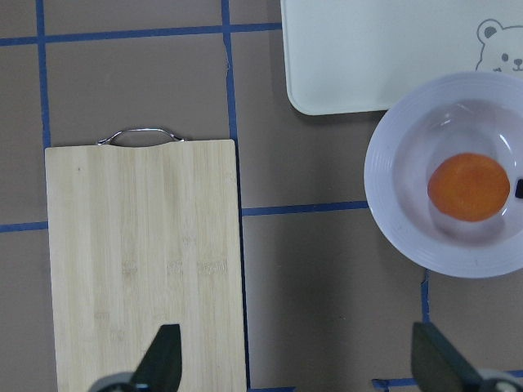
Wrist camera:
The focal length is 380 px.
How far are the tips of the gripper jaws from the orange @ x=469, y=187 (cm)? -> approximately 35.0 centimeters
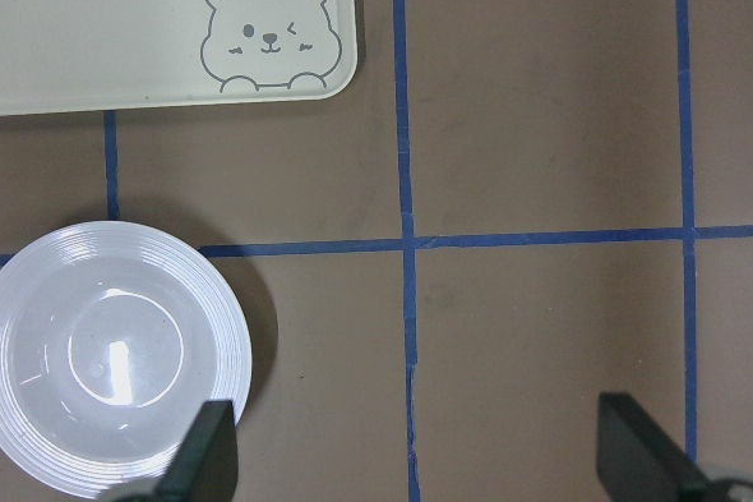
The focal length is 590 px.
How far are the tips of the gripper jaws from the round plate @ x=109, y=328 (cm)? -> approximately 40.3 centimeters
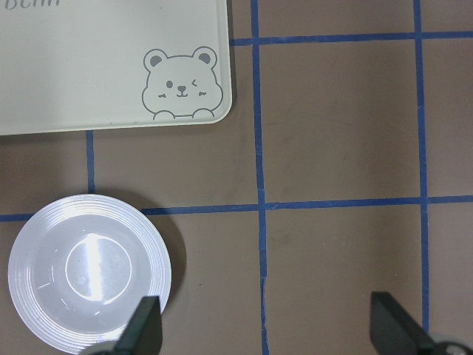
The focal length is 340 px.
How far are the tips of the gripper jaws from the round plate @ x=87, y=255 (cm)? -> approximately 40.5 centimeters
